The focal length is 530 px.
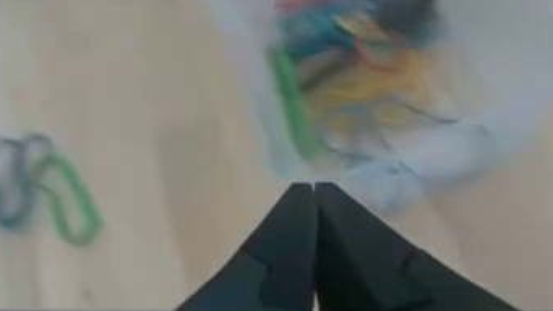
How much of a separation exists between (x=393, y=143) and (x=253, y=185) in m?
0.084

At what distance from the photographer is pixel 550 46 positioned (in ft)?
0.979

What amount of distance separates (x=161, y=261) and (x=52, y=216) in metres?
0.091

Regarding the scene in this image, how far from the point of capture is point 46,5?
1.455ft

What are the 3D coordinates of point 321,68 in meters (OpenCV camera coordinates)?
(0.027, -0.052, 0.314)

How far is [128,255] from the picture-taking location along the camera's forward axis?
1.043ft

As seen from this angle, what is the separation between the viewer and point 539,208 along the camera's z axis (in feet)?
0.869

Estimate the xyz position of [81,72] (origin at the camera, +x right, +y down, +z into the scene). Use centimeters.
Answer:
(-14.9, -6.4, 39.5)

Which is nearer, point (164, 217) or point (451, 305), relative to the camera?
point (451, 305)

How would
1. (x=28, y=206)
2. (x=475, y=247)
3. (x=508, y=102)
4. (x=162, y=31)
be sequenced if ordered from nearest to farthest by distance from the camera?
(x=475, y=247) < (x=508, y=102) < (x=28, y=206) < (x=162, y=31)

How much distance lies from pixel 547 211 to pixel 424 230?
2.33 inches

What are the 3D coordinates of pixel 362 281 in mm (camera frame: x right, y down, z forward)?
(11, 17, 72)

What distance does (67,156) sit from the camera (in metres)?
0.364

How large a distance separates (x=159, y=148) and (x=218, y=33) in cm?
9.4

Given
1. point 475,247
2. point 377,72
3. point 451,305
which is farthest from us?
point 377,72

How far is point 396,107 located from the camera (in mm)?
304

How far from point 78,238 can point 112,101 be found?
0.332ft

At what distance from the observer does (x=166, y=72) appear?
37.1cm

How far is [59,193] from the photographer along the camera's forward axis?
1.157 feet

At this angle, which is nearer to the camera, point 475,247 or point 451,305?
point 451,305

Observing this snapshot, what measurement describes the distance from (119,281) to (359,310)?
0.265 meters

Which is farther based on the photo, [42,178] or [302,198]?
[42,178]

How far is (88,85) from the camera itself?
0.388 meters
